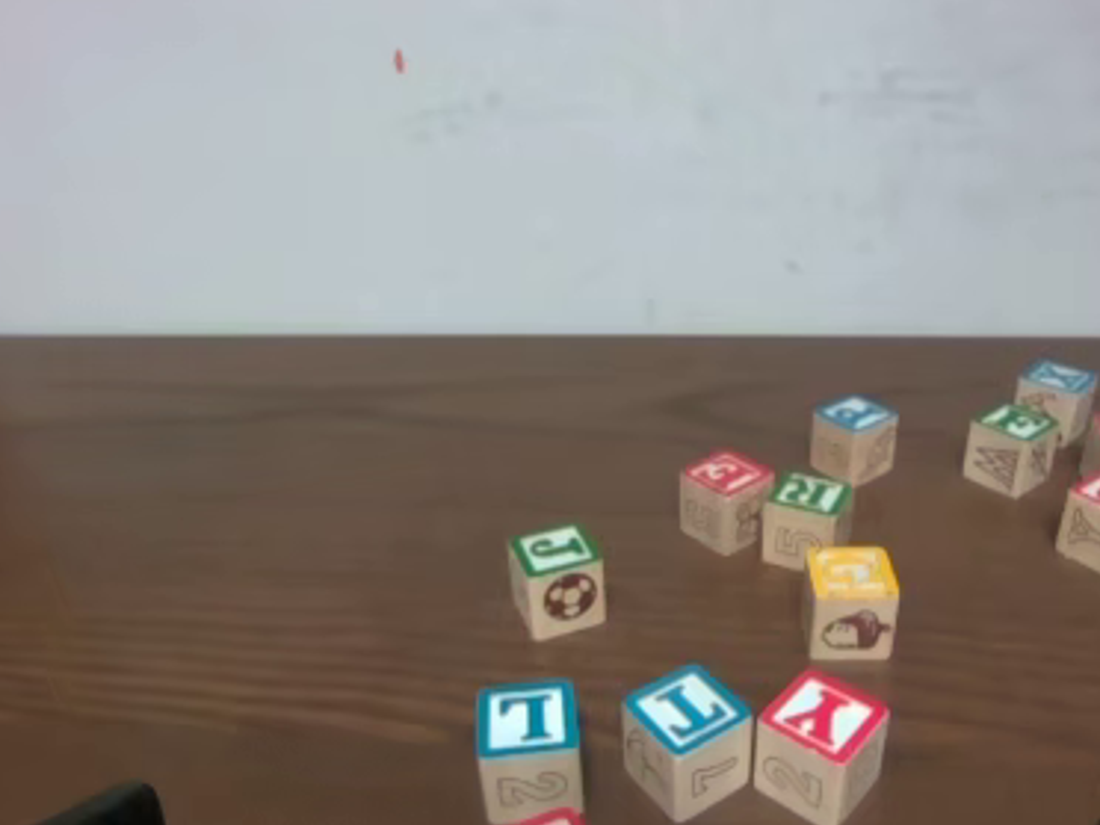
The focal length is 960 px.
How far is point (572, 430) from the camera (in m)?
0.515
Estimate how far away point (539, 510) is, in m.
0.450
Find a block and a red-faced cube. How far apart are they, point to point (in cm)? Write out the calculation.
Block: at (823, 725), depth: about 28.7 cm
Red-faced cube: at (722, 483), depth: about 40.4 cm
Offset across the image: about 7.6 cm
Depth offset = 40.4 - 28.7 = 11.7 cm
Straight-line distance = sqrt(offset across the image^2 + depth offset^2) = sqrt(7.6^2 + 11.7^2) = 14.0 cm
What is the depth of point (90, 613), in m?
0.394
